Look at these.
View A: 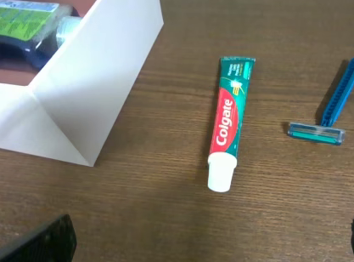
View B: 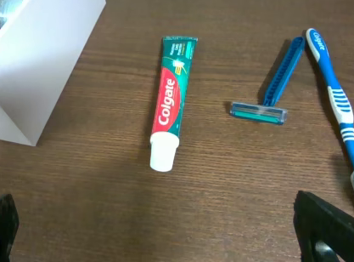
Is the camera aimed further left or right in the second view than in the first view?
Right

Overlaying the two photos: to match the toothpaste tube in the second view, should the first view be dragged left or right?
Left

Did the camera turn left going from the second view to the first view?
Yes

